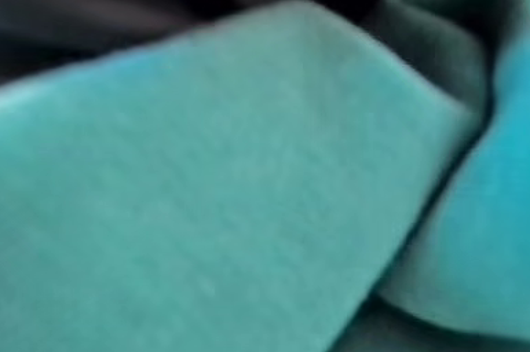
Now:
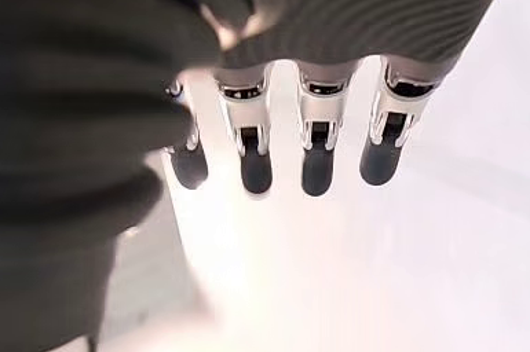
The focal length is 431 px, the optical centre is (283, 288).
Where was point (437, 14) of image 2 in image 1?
moved
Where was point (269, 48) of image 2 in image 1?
moved
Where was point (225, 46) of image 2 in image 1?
moved
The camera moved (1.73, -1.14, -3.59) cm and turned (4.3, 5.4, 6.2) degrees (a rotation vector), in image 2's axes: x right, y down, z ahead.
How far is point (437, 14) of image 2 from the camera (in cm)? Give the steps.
In image 1: it moved, so can't triangulate
Depth ≈ 10.8 cm
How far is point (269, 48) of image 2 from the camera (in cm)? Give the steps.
In image 1: it moved, so can't triangulate
Depth ≈ 10.3 cm
